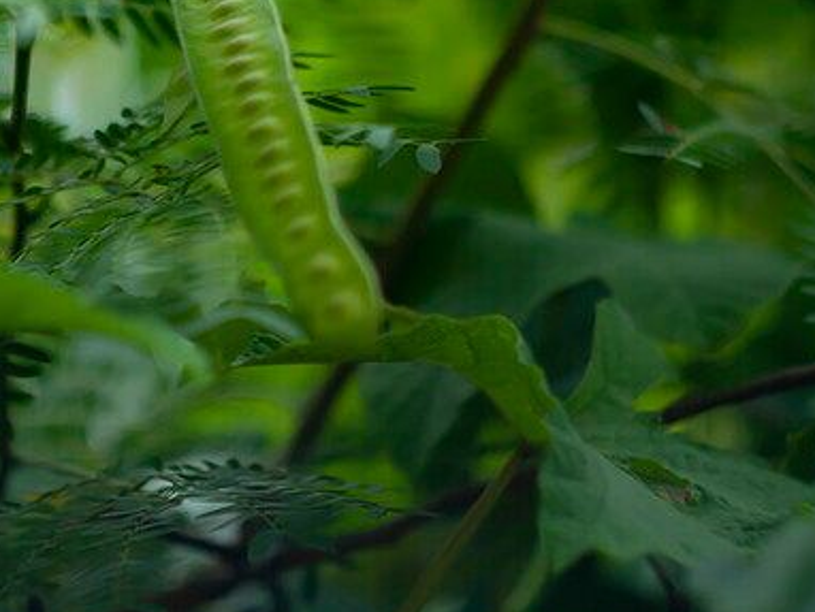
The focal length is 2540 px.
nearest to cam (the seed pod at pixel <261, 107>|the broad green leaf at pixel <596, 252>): seed pod
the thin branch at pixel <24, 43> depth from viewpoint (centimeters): 55
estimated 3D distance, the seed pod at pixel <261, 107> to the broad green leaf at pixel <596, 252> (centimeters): 26
